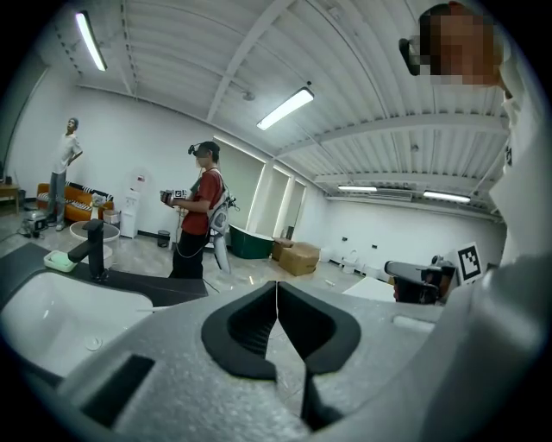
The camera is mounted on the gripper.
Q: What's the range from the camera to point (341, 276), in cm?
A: 320.3 cm
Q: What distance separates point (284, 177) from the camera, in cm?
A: 403.8 cm
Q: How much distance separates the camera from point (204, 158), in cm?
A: 101.8 cm
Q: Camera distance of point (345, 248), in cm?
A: 430.3 cm
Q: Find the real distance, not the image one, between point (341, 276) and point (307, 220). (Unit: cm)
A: 227.9 cm
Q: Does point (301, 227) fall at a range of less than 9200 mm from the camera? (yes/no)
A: Yes
